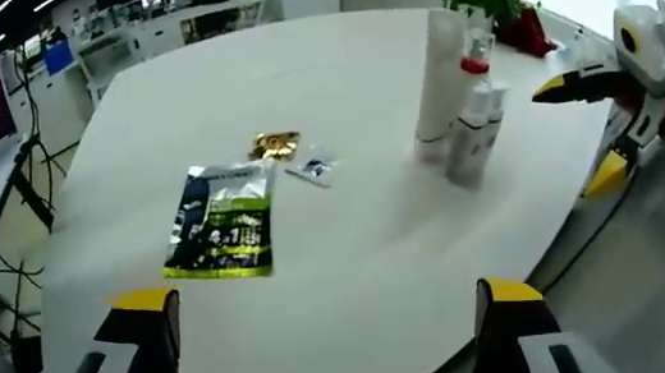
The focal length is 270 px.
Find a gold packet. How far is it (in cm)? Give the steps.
Position in the image: (279, 147)
Edge pixels: (252, 146), (297, 146)
Span in the image = 297 − 252 = 45 px
Real span ≈ 6.5 cm
Depth = focal length × real span / span in the image = 270 × 6.5 / 45 = 39.0 cm
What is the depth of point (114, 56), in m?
1.34
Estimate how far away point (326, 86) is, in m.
0.52
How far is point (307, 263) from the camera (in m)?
0.24
